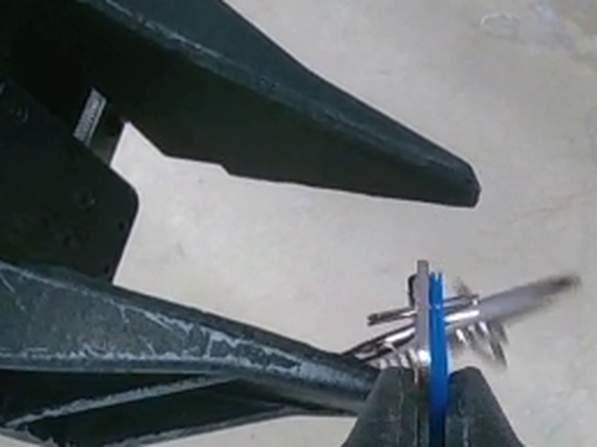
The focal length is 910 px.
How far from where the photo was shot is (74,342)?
14.6 cm

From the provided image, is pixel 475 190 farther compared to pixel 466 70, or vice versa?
pixel 466 70

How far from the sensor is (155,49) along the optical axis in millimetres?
164

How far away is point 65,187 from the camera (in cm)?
19.3

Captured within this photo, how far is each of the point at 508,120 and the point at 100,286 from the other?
0.33 m

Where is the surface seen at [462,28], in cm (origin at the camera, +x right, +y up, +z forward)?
(8.3, 9.7, 45.5)

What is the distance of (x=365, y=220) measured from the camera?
44.2 centimetres

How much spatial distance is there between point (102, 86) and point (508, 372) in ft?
0.95

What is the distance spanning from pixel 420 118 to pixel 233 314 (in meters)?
0.13

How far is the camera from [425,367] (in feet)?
0.44

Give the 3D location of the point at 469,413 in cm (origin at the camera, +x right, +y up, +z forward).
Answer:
(2.2, -2.5, 11.5)

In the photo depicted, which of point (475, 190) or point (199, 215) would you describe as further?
point (199, 215)

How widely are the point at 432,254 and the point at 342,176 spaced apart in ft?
0.83

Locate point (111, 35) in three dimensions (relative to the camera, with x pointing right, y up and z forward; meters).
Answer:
(-0.031, 0.032, 0.165)

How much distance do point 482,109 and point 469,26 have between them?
4.3cm

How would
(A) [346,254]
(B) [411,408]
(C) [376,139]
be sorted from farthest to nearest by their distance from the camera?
(A) [346,254], (C) [376,139], (B) [411,408]

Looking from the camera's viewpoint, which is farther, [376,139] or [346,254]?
[346,254]

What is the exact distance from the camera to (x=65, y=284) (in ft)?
0.48

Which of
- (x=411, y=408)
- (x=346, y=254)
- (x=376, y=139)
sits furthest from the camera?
(x=346, y=254)

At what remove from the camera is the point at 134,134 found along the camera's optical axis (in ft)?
1.51

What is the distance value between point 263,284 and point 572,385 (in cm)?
15.6

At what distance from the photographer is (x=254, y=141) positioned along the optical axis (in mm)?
189

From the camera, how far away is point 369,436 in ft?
0.35
